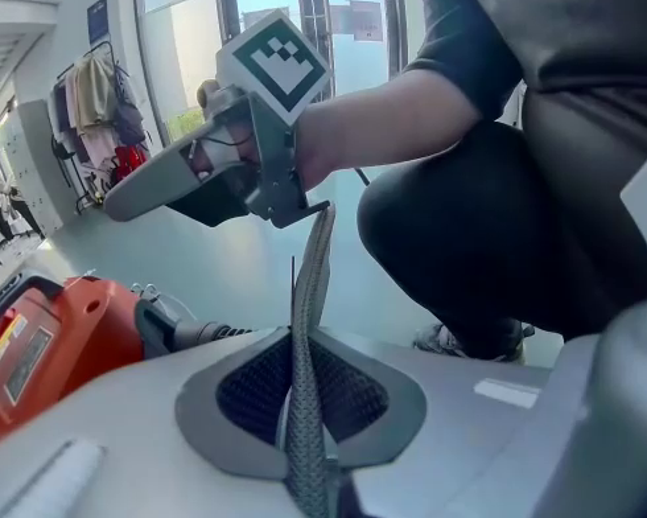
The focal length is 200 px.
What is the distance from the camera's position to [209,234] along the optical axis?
3.168ft

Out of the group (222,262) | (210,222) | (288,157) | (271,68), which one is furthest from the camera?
(222,262)

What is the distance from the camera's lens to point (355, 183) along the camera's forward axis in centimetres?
146.1

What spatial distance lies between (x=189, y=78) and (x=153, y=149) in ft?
2.688

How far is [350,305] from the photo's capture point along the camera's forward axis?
2.330 ft

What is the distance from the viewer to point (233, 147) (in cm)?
10.9

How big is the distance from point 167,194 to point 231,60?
0.095 meters

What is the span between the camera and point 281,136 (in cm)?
12.0

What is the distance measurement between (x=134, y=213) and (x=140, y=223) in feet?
4.995

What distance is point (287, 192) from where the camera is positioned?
161 millimetres

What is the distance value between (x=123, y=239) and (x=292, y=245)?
1.155m

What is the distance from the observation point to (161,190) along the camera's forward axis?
9.6 centimetres

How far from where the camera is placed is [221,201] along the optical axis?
0.163 m

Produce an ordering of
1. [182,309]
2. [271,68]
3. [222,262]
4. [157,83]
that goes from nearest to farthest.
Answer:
[271,68], [182,309], [222,262], [157,83]

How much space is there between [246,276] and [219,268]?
14.1 centimetres

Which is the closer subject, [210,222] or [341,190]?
[210,222]

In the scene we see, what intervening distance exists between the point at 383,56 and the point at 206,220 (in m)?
2.255

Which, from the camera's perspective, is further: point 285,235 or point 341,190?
point 341,190

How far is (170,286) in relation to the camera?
712mm

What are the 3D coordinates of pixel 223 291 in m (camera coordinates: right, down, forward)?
(-0.387, 0.136, 0.723)

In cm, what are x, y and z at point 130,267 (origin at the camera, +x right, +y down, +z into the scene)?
(-99.8, 8.0, 76.2)

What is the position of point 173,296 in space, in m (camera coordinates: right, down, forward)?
(-0.604, 0.173, 0.682)

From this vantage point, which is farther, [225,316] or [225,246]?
[225,246]
